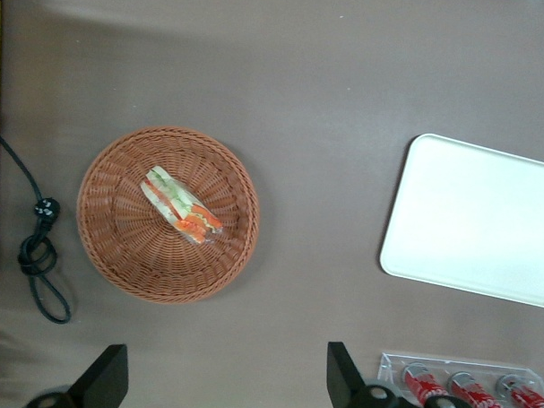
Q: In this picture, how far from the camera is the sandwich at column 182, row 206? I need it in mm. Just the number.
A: 542
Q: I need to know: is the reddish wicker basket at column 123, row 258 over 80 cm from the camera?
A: No
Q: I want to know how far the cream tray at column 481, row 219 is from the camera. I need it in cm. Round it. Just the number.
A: 63
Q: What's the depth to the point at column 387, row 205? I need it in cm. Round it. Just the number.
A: 63
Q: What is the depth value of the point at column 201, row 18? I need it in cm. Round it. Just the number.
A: 59
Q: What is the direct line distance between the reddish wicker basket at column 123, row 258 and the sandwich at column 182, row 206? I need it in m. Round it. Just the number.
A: 0.15
